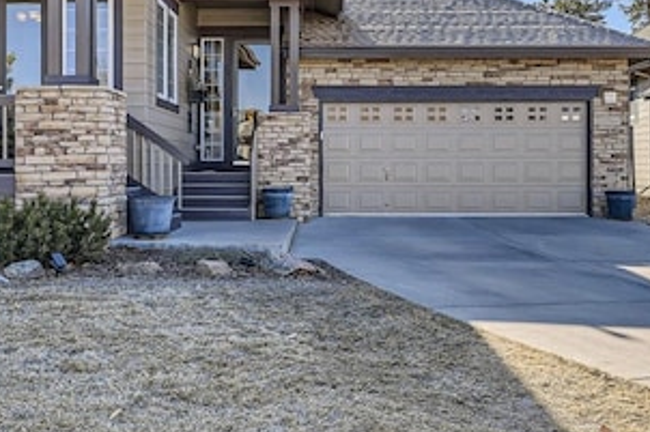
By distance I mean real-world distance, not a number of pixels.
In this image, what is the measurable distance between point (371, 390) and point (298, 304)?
2045 mm

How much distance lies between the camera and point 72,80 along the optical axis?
8.20m

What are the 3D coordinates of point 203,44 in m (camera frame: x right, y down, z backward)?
(-2.15, -3.05, -13.17)

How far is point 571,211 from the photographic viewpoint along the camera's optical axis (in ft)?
42.2

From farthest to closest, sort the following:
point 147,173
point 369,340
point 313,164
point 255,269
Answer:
point 313,164
point 147,173
point 255,269
point 369,340

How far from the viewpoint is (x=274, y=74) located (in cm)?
1182

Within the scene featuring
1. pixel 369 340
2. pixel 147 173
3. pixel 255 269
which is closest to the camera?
pixel 369 340

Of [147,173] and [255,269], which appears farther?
[147,173]

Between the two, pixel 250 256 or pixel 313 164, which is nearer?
pixel 250 256

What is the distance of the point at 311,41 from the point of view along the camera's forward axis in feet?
40.3

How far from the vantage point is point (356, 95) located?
1245cm

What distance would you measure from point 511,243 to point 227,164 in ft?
17.9

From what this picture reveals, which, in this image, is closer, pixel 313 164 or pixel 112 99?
pixel 112 99

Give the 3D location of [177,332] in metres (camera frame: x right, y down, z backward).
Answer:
(-0.99, 0.77, -5.16)

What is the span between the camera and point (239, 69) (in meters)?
14.3

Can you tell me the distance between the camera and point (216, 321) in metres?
5.46

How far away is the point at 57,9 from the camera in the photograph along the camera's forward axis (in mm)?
7938

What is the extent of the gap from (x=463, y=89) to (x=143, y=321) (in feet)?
28.0

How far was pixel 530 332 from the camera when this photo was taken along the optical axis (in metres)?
5.37

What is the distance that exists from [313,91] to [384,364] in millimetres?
8430

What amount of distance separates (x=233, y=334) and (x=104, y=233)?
2840mm

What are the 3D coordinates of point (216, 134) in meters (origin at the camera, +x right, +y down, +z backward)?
(-1.93, -1.46, -13.33)

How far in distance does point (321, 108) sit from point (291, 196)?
6.09 feet
